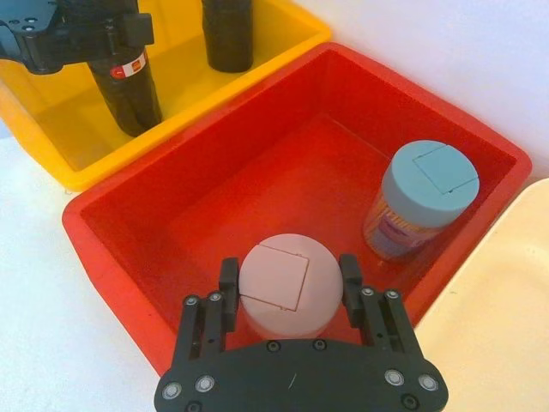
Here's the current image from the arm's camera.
Operator: Camera-to-point at column 243, row 70 range (cm)?
Robot: 34.0
Operator: Between the point at column 443, row 224 and the point at column 535, row 293, which is at greater depth?
Robot: point at column 535, row 293
Operator: quick q: the point at column 311, row 121 farther from cam than the point at column 147, row 151? Reply YES or NO.
Robot: YES
Operator: Camera distance of the point at column 310, row 85 (cm)?
Robot: 27.9
Operator: is the point at column 454, row 368 closer than 40cm to the camera
Reply YES or NO.
Robot: YES
Operator: Estimate the true distance between the point at column 311, row 121 and the point at column 535, row 293. (in cm)
Robot: 21.7
